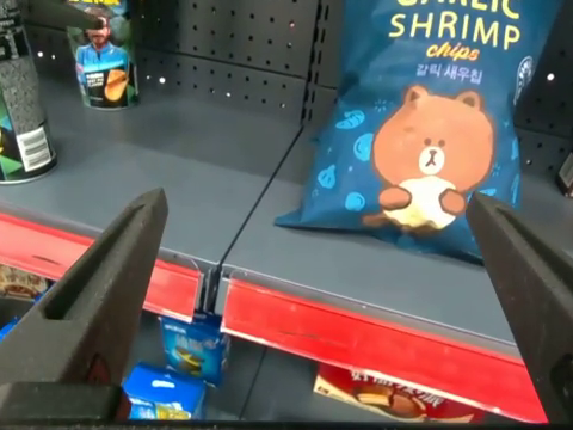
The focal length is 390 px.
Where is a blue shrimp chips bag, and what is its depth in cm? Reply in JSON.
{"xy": [417, 139], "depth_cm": 26.8}
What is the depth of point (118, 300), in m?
0.09
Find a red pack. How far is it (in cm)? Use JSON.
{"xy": [390, 399], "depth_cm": 59.7}
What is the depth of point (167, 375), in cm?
49.8
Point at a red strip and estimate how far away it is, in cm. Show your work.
Location: (339, 338)
Opposite edges: (381, 373), (395, 323)
Span in pixels = √((395 - 381)² + (373 - 323)²) = 52 px
True span ≈ 3.6 cm
Depth = focal length · true span / span in pixels = 390 · 3.6 / 52 = 27.0 cm
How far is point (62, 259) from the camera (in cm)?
30.6
